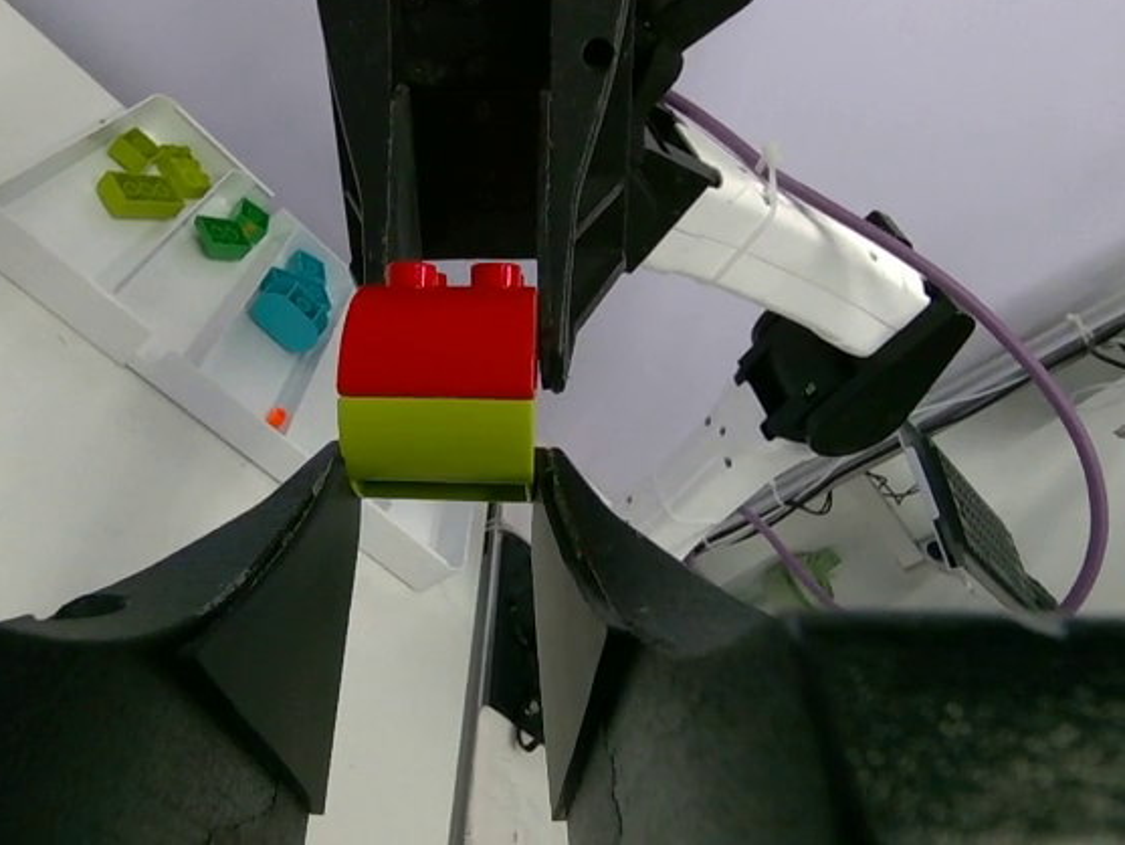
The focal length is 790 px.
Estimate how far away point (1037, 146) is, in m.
0.729
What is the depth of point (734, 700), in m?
0.045
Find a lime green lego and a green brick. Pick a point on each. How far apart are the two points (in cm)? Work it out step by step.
Lime green lego: at (130, 197), depth ≈ 63.1 cm
Green brick: at (130, 148), depth ≈ 66.8 cm
Gap in the image plane ≈ 5.2 cm
Depth gap = 66.8 - 63.1 = 3.7 cm
Total distance = sqrt(gap in the image plane^2 + depth gap^2) = sqrt(5.2^2 + 3.7^2) = 6.4 cm
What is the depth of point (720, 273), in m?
0.386
